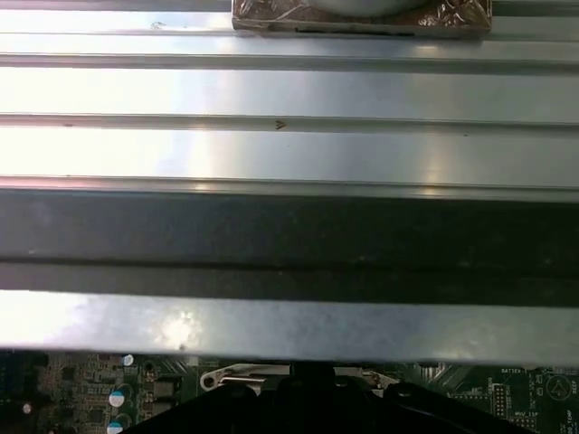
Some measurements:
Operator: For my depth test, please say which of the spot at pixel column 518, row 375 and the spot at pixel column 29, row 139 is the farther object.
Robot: The spot at pixel column 29, row 139
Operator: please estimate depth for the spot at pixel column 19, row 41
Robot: Approx. 0.230 m
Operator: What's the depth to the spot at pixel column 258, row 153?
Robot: Approx. 0.223 m
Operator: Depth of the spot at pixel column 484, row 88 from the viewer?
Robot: Approx. 0.219 m
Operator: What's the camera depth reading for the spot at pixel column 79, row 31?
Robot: Approx. 0.231 m
